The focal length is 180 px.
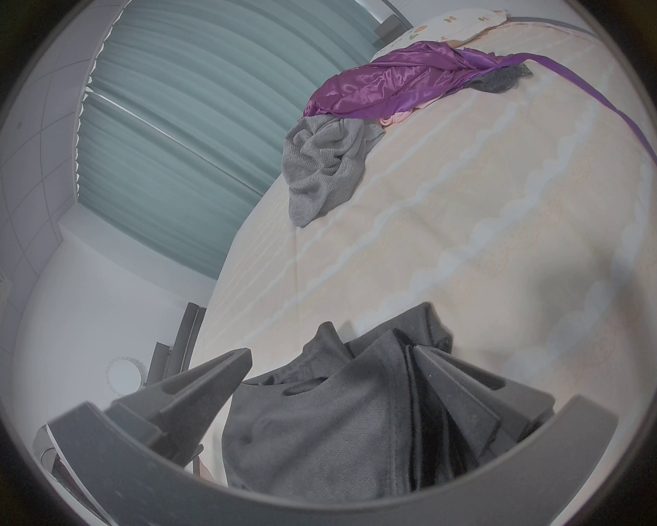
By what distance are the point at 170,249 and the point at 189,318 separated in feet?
3.02

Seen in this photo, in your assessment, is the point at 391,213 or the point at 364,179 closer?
the point at 391,213

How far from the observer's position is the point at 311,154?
0.23 meters

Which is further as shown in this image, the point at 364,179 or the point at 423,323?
the point at 364,179

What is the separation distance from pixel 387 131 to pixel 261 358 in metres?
0.42

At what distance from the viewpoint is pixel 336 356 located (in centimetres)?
12.4

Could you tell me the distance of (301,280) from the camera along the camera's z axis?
239 millimetres

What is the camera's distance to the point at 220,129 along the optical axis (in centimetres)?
104.6

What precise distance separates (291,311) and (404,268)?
0.15 m

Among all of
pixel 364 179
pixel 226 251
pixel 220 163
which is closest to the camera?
pixel 364 179

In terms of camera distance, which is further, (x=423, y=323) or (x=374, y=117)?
(x=374, y=117)

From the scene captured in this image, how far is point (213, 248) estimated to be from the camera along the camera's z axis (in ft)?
6.28

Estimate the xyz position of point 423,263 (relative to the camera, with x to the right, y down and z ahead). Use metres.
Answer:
(0.070, 0.000, 0.120)

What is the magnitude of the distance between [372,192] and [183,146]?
1.78 m

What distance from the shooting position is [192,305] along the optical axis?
1.93 metres

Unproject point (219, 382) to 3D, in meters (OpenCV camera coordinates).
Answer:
(-0.047, 0.051, 0.060)

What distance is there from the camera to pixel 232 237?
71.85 inches

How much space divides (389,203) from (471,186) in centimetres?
8.1

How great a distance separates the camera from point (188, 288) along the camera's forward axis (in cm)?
199.4

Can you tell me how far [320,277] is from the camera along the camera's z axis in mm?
209

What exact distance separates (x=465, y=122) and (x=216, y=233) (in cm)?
215.7

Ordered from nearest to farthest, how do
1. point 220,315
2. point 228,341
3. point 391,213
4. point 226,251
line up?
point 391,213 → point 228,341 → point 220,315 → point 226,251

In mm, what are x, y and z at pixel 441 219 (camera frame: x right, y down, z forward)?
(89, -34, 122)
